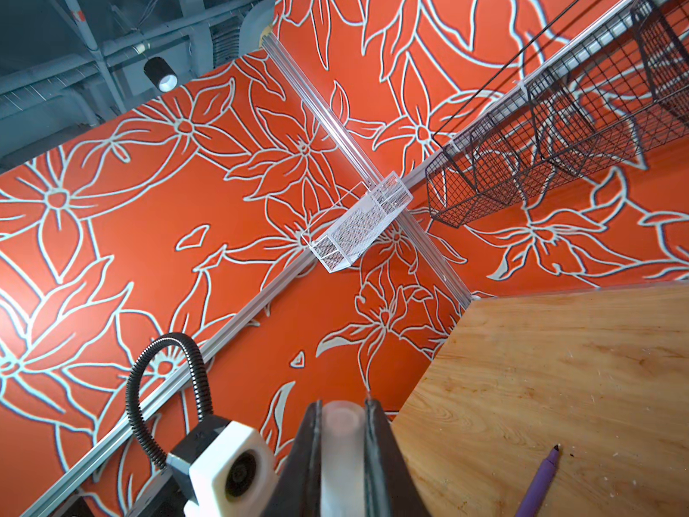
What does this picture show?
A tilted view from a gripper camera shows a wooden tabletop with a purple pen on it, wire baskets mounted on a metal rail, a white and black device with a ribbed black cable, and orange-red walls covered in white floral line art.
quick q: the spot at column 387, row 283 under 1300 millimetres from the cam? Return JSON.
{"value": true}
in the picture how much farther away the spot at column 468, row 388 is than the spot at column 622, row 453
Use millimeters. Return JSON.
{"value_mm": 257}
